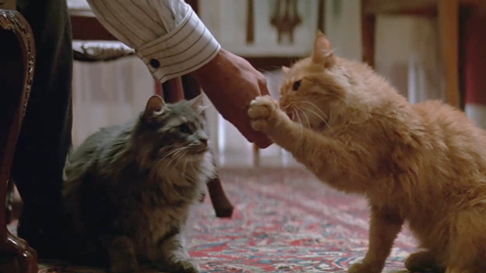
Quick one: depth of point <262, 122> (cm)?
123.6cm.
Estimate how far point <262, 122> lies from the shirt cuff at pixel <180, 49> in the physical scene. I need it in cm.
16.3cm.
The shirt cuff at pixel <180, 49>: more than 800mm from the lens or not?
Yes.
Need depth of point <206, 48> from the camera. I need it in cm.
129.9cm.
